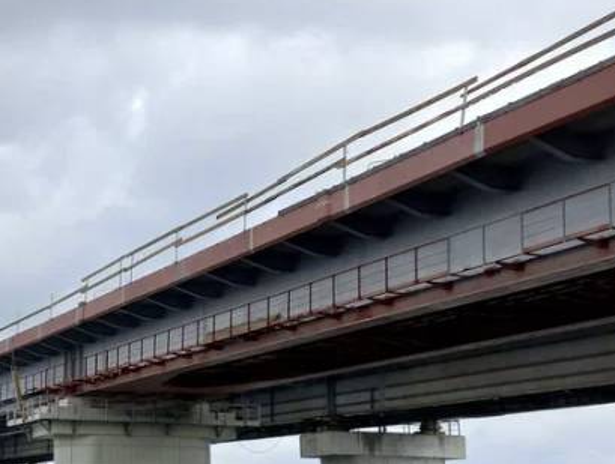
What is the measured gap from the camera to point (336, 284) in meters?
26.8

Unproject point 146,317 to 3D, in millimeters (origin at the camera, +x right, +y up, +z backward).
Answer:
(-6119, -3260, -37121)

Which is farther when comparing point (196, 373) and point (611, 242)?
point (196, 373)

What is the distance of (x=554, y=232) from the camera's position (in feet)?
68.0

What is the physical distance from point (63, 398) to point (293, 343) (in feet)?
52.9

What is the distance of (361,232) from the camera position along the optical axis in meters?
25.5

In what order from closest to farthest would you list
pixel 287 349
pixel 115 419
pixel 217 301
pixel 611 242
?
1. pixel 611 242
2. pixel 287 349
3. pixel 217 301
4. pixel 115 419

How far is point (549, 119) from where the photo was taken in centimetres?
1917

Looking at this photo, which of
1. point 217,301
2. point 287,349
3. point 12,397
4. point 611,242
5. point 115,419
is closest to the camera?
point 611,242

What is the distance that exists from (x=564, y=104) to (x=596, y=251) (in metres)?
2.71

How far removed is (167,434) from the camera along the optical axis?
41323mm

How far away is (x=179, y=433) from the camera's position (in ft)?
137

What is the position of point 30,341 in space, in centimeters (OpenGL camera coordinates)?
(-1260, -497, -4359)

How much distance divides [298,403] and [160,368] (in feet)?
38.7

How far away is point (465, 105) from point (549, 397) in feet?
67.7

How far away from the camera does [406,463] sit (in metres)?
48.9

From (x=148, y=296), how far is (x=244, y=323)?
482 cm

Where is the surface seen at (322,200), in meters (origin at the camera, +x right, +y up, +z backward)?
(0.31, 0.74, -25.06)

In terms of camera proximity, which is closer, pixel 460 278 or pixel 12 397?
pixel 460 278

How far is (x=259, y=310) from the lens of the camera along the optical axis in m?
30.5

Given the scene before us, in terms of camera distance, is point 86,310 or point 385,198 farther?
point 86,310

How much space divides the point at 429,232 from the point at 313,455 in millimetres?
25470

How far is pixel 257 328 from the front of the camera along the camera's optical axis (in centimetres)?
2707
